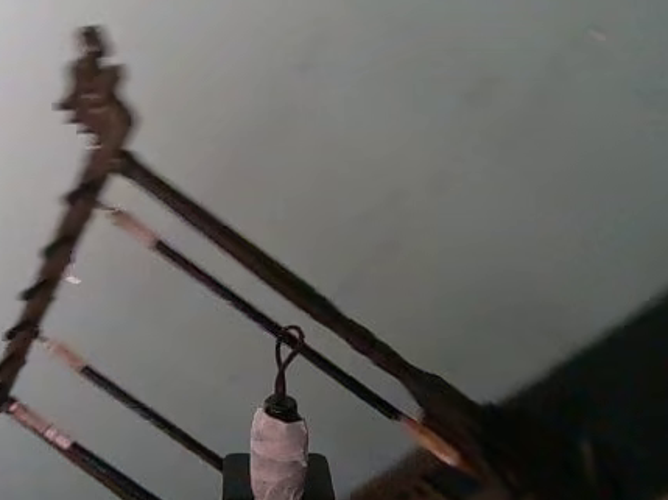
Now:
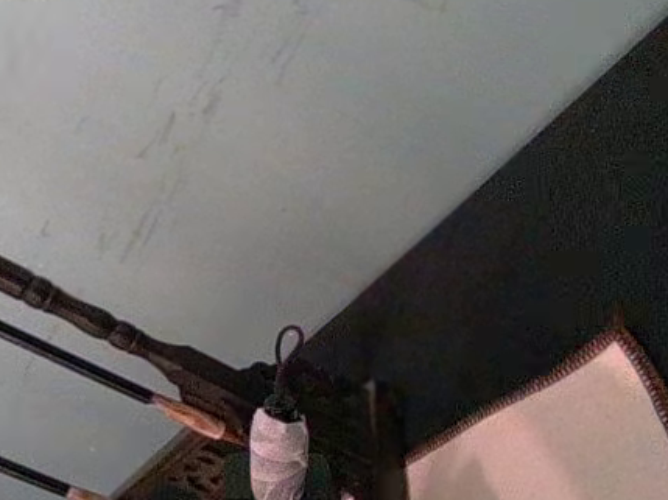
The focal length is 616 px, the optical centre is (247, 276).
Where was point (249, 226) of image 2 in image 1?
[456, 291]
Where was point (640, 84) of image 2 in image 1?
out of view
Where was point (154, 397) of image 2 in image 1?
[401, 416]
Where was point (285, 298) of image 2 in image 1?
[477, 365]
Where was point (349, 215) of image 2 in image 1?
[556, 290]
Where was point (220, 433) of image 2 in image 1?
[457, 461]
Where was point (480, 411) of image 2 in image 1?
out of view
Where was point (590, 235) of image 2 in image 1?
out of view
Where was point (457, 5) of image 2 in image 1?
out of view
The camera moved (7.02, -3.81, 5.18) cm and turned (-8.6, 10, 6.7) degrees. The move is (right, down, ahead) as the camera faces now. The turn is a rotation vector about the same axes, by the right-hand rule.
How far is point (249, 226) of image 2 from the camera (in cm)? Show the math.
Match in image 1: (456, 291)
Lens distortion: small
Corrected for the turn = (456, 291) rotated by (8.6, -10, -6.7) degrees = (338, 182)
Parallax in x = 338 - 249 = 89 px
Pixels from centre = 338 - 247 = 91 px
Depth = (focal length * move right - pixels from centre * move ahead) / parallax = (616 * 7.02 - 91 * 5.18) / 89 = (4324.32 - 471.38) / 89 = 3852.94 / 89 = 43.3 cm
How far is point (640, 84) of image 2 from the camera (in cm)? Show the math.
Match in image 1: out of view, so can't triangulate
Estimated depth ~ 29.4 cm
